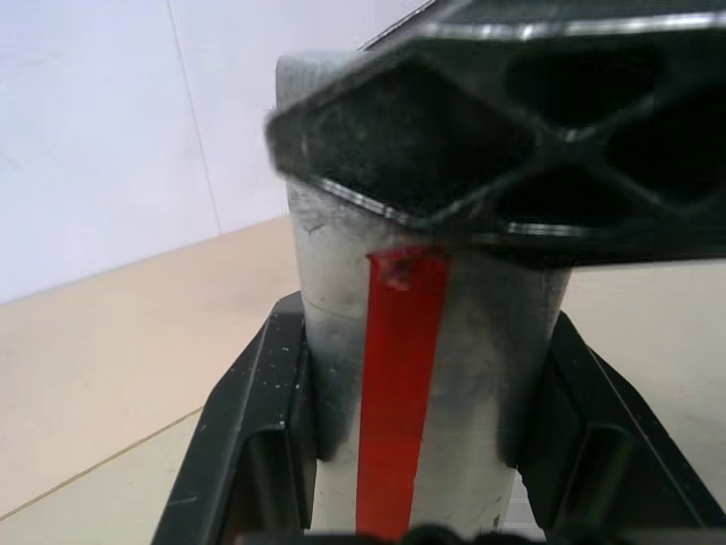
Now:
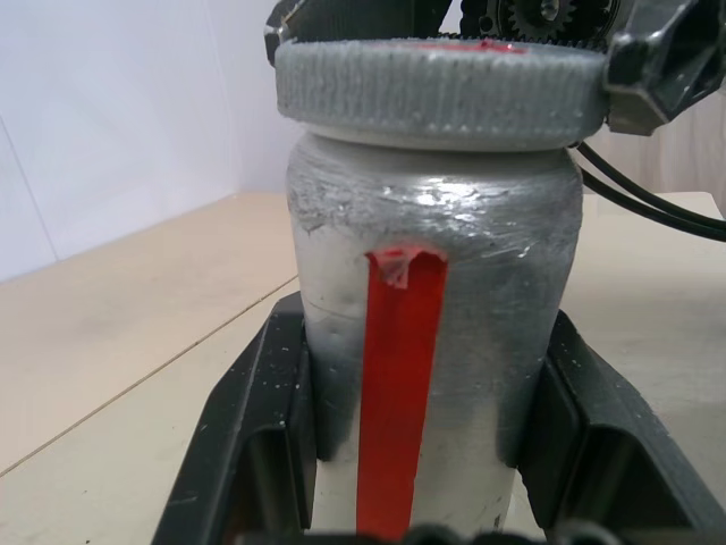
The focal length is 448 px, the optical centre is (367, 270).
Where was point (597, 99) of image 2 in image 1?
moved
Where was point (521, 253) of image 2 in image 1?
moved
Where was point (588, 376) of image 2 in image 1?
on the gripper
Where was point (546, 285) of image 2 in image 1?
on the gripper
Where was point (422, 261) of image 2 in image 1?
moved
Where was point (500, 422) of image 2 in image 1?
on the gripper
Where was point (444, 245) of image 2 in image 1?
moved
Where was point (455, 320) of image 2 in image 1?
moved
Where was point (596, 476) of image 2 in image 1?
on the gripper
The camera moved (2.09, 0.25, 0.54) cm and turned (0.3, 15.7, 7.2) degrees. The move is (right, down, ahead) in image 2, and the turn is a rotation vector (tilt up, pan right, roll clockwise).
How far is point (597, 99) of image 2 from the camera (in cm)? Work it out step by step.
Match in image 1: it moved, so can't triangulate
Estimated depth ~ 5.5 cm
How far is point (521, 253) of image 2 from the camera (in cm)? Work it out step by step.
Match in image 1: it moved, so can't triangulate
Estimated depth ~ 5.6 cm
